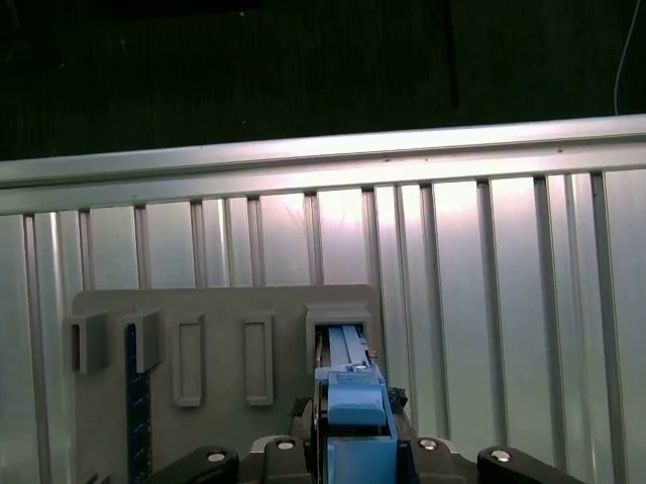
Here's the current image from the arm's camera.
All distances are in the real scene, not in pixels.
The direct distance between the spot at 353,365 and the spot at 579,252 works out to 208 mm.
Along the camera's viewing axis, the spot at 358,429 is 117 mm out.
By my estimate, the spot at 364,157 is 275 mm from the camera.
The distance between the lens and the spot at 353,365 is 156 mm.
Comparing the spot at 448,457 and the spot at 601,204, the more distant object is the spot at 601,204.
Measured in 3D, the distance from the spot at 364,157 to the spot at 358,429 is 196 mm.
From the spot at 601,204 to the spot at 67,314 it is 379 mm.
From the viewpoint of this photo, the spot at 579,252 is 274 mm away.
